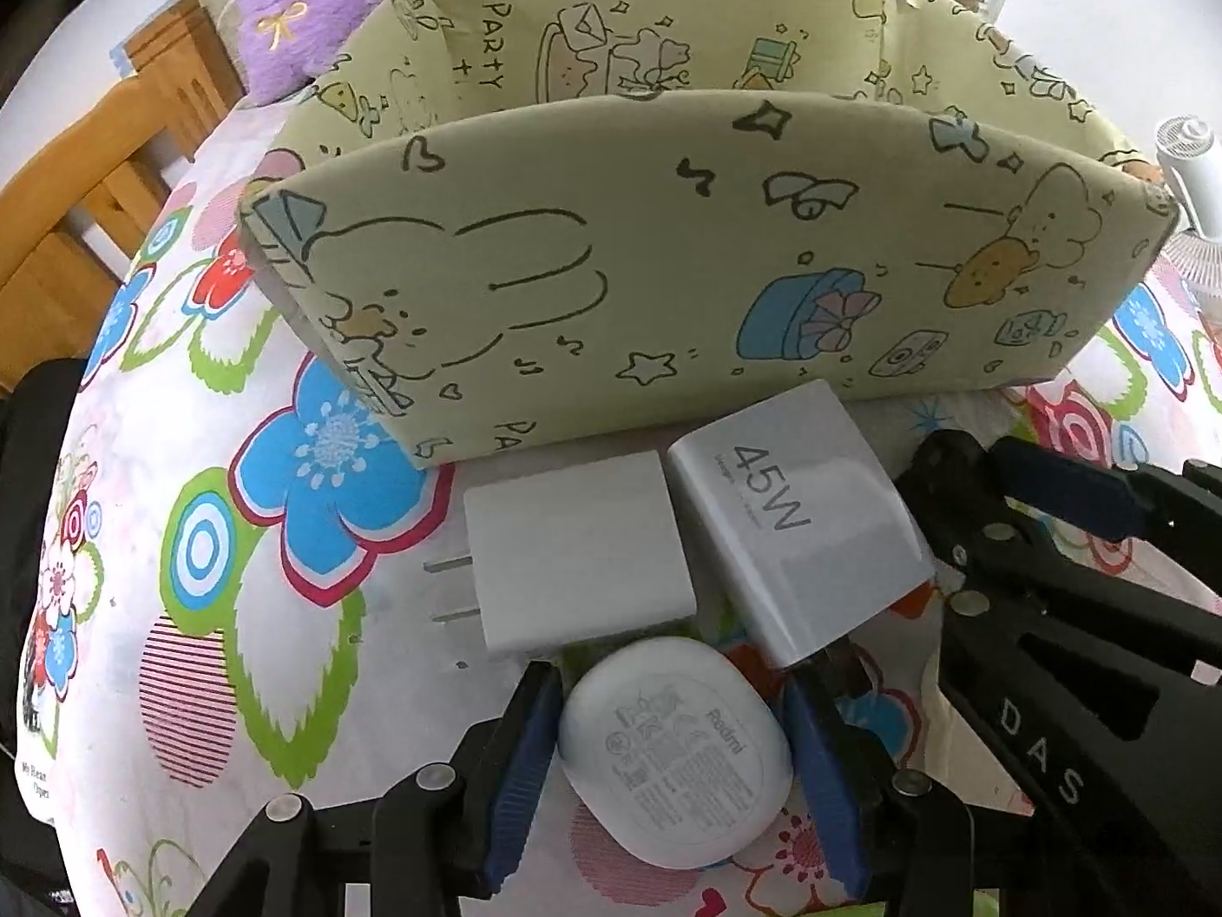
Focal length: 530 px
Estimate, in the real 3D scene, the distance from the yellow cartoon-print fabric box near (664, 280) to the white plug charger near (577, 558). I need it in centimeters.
About 5.8 centimeters apart.
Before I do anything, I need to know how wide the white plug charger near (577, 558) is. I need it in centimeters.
I'd put it at 4.5 centimeters.
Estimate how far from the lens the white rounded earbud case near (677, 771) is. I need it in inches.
3.9 inches or so.
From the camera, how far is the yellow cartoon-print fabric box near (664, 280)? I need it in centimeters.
Looks like 8.2 centimeters.
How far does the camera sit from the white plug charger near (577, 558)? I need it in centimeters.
Close to 11.1 centimeters.
